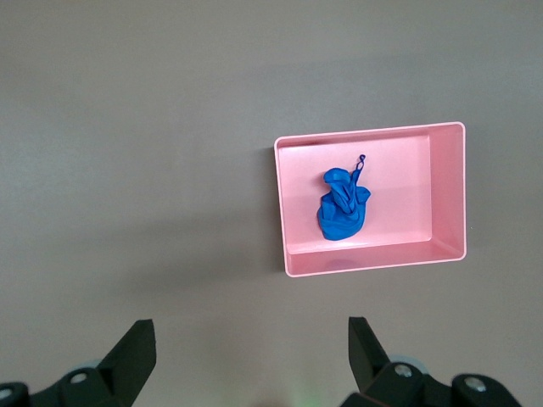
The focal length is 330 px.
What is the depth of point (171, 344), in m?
0.694
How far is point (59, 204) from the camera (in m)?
0.644
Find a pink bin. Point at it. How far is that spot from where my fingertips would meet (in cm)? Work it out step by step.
Where the fingertips would meet: pixel (252, 324), depth: about 16.4 cm
Pink bin: pixel (413, 174), depth: about 65.2 cm
Forward = object depth - fingertip depth = 65.2 - 16.4 = 48.8 cm
Right of the fingertips: about 29.0 cm
Down from the fingertips: about -12.1 cm
Straight-line distance = sqrt(forward^2 + right^2 + down^2) = sqrt(48.8^2 + 29.0^2 + (-12.1)^2) = 58.0 cm
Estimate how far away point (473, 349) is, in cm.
71.3
